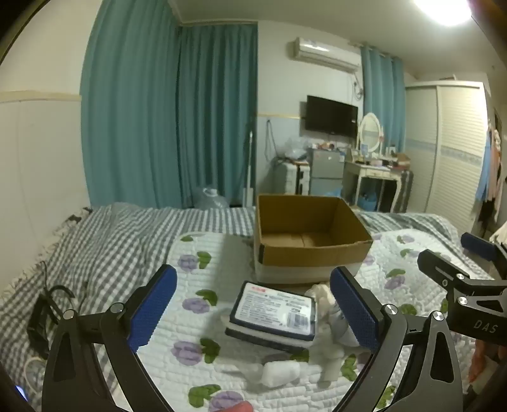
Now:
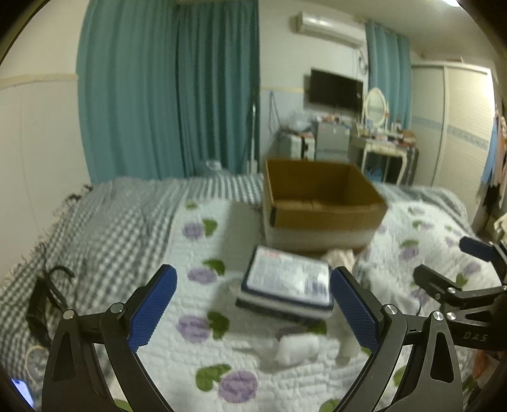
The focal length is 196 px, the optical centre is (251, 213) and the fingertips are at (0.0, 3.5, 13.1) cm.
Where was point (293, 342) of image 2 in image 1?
[276, 367]
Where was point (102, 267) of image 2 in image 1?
[102, 292]
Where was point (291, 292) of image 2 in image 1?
[275, 324]
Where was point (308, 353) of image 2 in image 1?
[290, 378]
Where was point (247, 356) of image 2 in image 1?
[235, 379]
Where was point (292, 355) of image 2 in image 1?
[274, 379]
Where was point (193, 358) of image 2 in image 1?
[186, 379]
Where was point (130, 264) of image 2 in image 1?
[129, 290]
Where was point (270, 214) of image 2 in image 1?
[259, 251]
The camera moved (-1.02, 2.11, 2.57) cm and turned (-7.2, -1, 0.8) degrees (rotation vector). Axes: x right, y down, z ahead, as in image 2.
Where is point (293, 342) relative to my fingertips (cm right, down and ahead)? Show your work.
Same point in image 1: (276, 367)
Lens distortion: too large to triangulate
Depth ≈ 17.9 cm
Right of the camera ≈ 4.7 cm
Down from the camera ≈ 14.3 cm
From the fingertips = (right, down, depth) - fingertips = (4.7, 14.3, 17.9) - (0.0, 3.5, 13.1) = (4.7, 10.8, 4.8) cm
Would closing now pinch that exact spot? no
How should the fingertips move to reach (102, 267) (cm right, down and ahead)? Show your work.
Same point in image 1: (102, 292)
Lens distortion: too large to triangulate
Depth ≈ 23.7 cm
Right of the camera ≈ -23.9 cm
Down from the camera ≈ 8.8 cm
From the fingertips = (right, down, depth) - fingertips = (-23.9, 8.8, 23.7) - (0.0, 3.5, 13.1) = (-23.9, 5.3, 10.6) cm
Would closing now pinch that exact spot? no
